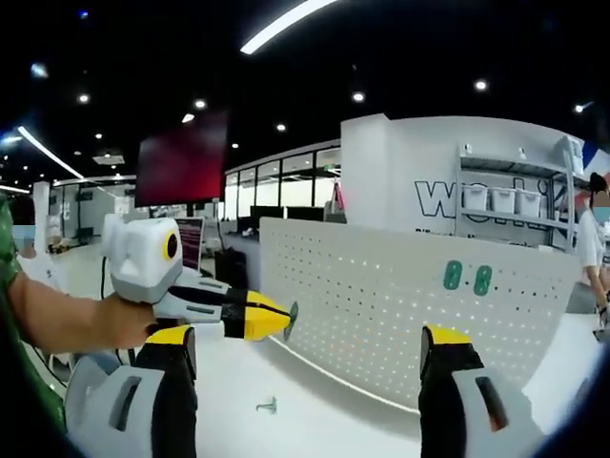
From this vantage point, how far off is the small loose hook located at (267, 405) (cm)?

30.7

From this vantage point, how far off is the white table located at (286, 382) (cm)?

38.8

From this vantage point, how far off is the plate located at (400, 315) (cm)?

29.8

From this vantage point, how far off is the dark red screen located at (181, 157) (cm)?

64.3

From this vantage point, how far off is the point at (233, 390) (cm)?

33.6

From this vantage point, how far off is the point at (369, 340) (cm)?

34.1

